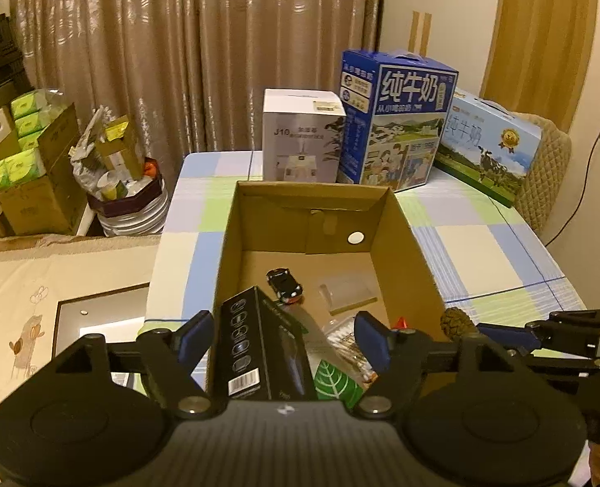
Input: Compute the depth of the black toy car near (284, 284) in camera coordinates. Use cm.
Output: approximately 41.6 centimeters
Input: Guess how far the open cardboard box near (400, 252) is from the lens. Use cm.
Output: approximately 37.4 centimeters
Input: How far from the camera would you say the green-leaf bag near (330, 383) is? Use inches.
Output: approximately 11.1 inches
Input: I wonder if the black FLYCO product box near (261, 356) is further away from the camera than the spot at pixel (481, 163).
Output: no
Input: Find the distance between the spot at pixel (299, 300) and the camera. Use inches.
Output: approximately 16.6 inches
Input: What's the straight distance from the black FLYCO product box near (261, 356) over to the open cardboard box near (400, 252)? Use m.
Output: approximately 0.232 meters
